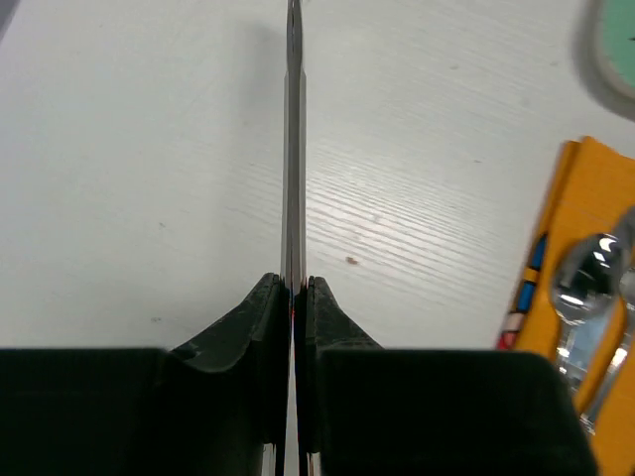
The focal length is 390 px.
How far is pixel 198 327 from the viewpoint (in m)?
0.227

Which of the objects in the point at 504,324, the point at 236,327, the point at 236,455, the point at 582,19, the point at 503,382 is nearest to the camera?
the point at 503,382

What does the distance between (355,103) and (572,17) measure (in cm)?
15.8

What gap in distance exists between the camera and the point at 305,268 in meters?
0.232

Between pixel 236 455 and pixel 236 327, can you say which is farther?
pixel 236 327

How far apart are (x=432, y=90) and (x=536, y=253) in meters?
0.119

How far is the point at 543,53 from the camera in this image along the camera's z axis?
25.1 cm

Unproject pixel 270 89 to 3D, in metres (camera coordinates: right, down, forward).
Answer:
(-0.025, -0.095, 0.242)

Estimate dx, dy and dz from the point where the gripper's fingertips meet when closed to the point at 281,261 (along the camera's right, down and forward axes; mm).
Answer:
(-12, -5, 83)

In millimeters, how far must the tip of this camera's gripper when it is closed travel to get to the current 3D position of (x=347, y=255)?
89

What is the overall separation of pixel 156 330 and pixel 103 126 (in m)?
0.128

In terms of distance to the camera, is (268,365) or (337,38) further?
(337,38)

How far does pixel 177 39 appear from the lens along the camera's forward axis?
0.796ft

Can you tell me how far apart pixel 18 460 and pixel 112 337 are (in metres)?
0.221

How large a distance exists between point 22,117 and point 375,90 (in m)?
0.218

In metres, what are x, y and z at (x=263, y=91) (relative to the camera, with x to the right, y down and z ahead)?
(-0.029, -0.093, 0.242)

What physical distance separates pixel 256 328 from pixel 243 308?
1.6 centimetres

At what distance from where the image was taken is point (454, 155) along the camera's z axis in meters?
0.242

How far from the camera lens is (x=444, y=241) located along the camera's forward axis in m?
0.237

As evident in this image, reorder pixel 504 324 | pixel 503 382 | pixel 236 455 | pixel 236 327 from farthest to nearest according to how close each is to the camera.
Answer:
pixel 504 324
pixel 236 327
pixel 236 455
pixel 503 382

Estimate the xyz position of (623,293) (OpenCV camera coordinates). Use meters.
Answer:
(0.190, 0.031, 0.234)

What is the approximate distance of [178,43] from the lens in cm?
24.3

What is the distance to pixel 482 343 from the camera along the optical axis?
0.759 ft

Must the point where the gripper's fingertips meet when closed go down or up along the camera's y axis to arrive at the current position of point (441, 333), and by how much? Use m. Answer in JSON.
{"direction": "down", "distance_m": 0.038}

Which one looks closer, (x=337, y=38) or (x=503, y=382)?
(x=503, y=382)

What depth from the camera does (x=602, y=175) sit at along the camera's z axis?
0.238m

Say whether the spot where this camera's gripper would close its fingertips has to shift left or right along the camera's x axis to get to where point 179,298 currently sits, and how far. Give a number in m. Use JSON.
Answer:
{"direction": "left", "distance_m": 0.072}
